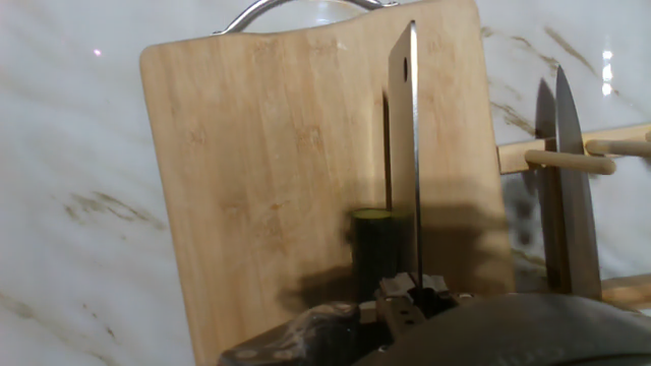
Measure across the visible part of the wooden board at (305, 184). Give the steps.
Physical size ≈ 23.4 cm
Opposite edges: (167, 208), (496, 153)
Apparent size = sqrt((496 - 167)^2 + (208 - 153)^2) = 334 px
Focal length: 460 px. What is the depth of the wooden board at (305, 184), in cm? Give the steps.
Depth = focal length * physical size / apparent size = 460 * 23.4 / 334 = 32.2 cm
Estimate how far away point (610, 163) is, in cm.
22.6
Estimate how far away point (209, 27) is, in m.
0.332
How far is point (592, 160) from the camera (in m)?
0.237
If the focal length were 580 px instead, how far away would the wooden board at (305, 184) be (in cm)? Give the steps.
Depth = focal length * physical size / apparent size = 580 * 23.4 / 334 = 40.6 cm
